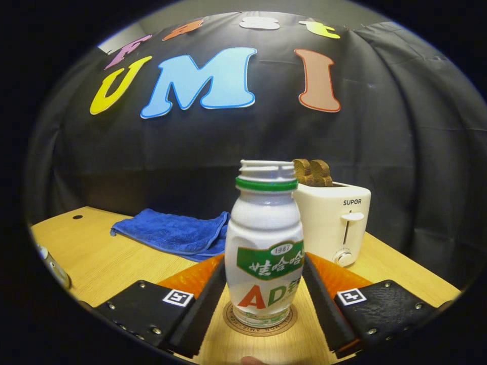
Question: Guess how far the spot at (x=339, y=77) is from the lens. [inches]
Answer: 14.7

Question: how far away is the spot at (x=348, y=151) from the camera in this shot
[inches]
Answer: 16.1

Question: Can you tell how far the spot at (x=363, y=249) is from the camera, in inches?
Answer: 10.3

